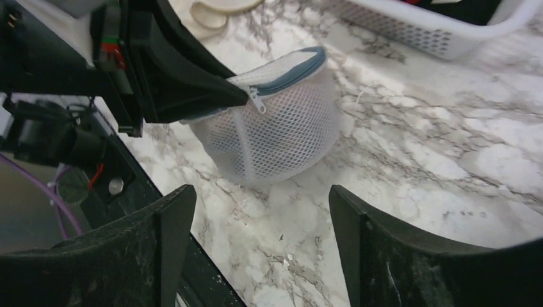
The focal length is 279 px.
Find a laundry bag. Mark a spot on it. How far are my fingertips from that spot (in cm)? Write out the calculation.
Where the fingertips would meet: pixel (260, 189), depth: about 14.9 cm
Laundry bag: pixel (275, 124), depth: about 26.0 cm
Forward = object depth - fingertip depth = 26.0 - 14.9 = 11.1 cm
Right of the fingertips: about 0.9 cm
Down from the fingertips: about -4.7 cm
Distance = sqrt(forward^2 + right^2 + down^2) = sqrt(11.1^2 + 0.9^2 + (-4.7)^2) = 12.1 cm
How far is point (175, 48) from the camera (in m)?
0.192
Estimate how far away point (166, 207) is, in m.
0.107
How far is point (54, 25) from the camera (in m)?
0.132
